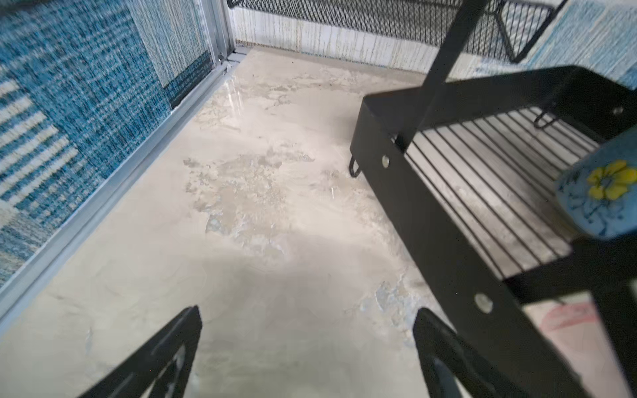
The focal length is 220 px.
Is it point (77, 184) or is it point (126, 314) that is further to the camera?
point (77, 184)

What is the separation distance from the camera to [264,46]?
0.385 meters

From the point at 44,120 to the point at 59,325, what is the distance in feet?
0.573

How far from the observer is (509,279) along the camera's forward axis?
98 millimetres

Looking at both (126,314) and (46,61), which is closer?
(126,314)

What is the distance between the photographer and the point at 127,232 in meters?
0.181

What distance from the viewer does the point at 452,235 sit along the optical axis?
117 millimetres

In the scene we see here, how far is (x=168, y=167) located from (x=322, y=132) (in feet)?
0.544

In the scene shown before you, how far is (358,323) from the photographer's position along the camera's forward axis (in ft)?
0.497

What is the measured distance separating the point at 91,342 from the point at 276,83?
31.0cm

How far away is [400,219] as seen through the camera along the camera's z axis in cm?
15.9

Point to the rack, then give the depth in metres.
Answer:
[431,221], 0.130 metres

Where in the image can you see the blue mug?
(599, 195)

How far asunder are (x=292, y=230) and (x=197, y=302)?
83 millimetres

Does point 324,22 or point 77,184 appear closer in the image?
point 77,184

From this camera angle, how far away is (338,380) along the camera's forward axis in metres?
0.134

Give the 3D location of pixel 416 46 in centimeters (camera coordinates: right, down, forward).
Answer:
(17.7, -22.4, 36.3)

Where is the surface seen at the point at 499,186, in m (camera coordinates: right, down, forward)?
(0.186, -0.006, 0.216)

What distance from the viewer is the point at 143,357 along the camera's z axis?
0.221 ft
